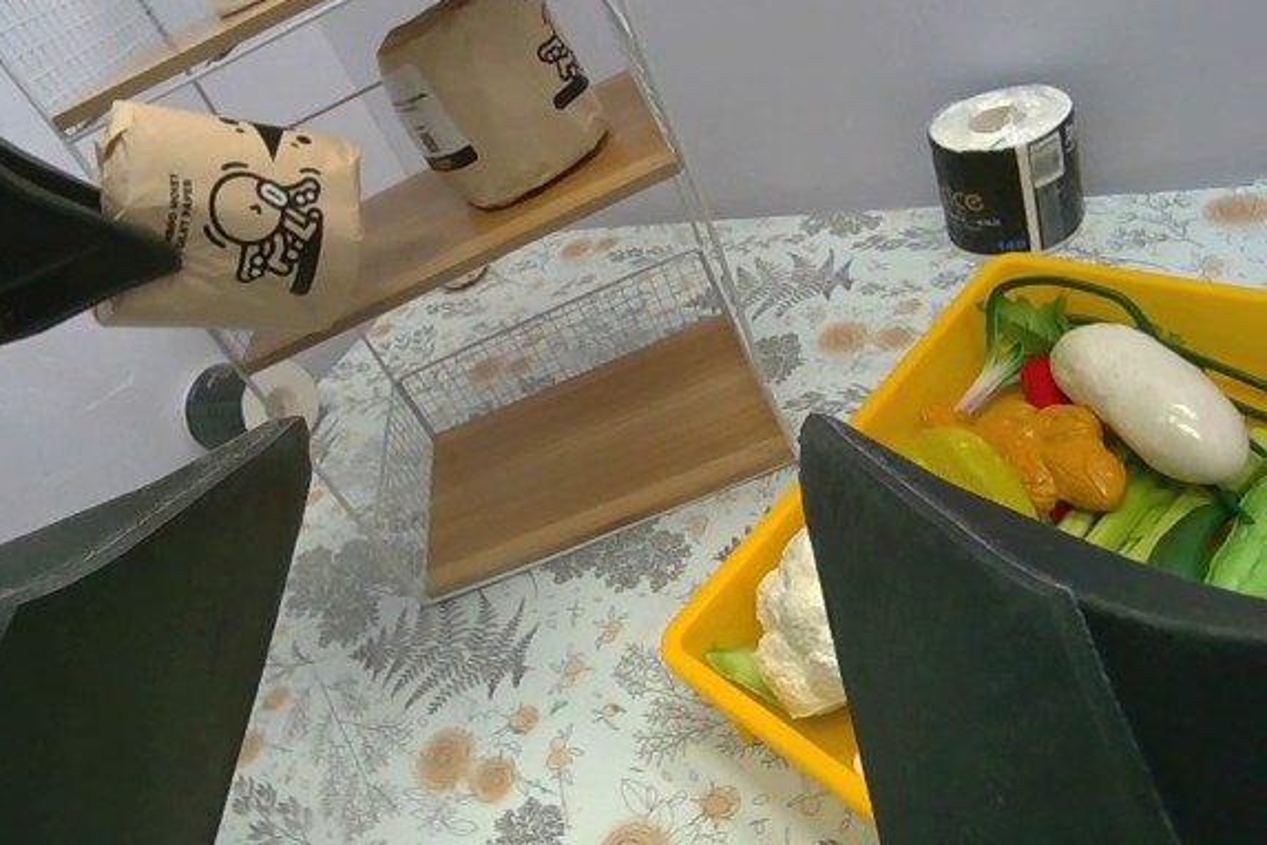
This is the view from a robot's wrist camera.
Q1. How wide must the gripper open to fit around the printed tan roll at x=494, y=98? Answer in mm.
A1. Around 106 millimeters, I'd say.

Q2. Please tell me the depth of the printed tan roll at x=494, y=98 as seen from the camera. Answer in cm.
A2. Its depth is about 49.3 centimeters.

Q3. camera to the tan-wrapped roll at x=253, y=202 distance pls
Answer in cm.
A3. 40.0 centimeters.

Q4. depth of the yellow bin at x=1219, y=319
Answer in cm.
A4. The depth is 50.3 centimeters.

